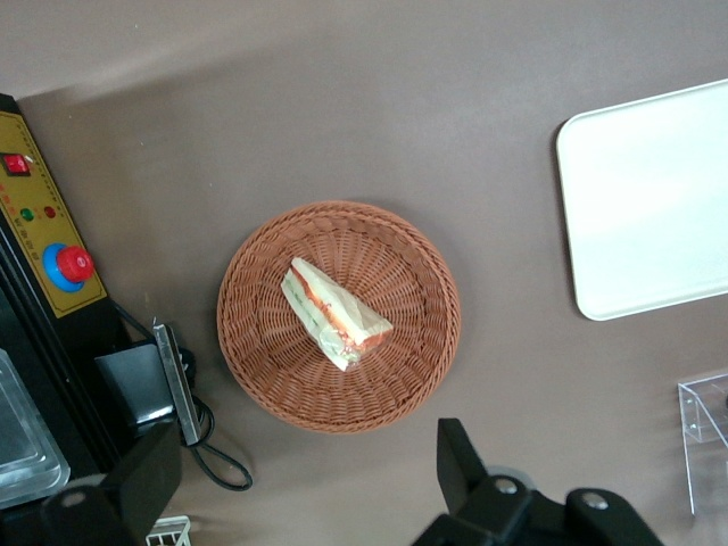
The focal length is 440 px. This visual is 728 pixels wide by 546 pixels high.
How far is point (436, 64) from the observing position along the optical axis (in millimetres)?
518

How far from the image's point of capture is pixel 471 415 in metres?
0.620

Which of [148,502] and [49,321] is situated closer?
[148,502]

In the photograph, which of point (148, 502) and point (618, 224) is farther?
point (618, 224)

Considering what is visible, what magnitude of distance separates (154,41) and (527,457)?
0.730 m

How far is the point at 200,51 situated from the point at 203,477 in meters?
0.571

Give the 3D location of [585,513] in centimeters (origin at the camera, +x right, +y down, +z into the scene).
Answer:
(4.7, 5.1, 9.4)

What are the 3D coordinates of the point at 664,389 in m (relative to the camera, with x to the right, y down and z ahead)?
(0.417, 0.155, 0.614)

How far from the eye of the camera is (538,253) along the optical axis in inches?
22.43

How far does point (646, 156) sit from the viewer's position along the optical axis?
21.33 inches

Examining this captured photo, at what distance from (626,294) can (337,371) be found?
398mm

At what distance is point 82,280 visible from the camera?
1.685ft

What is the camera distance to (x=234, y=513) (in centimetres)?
65.3

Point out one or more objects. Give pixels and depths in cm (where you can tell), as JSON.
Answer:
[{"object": "basket", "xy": [262, 364], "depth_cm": 57.4}, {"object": "tray", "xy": [648, 192], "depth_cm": 55.2}, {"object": "looped cable", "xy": [216, 462]}]

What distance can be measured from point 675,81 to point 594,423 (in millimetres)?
456

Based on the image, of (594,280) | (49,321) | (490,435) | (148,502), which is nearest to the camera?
(148,502)

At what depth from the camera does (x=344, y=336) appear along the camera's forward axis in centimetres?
47.2

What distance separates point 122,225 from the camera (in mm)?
557
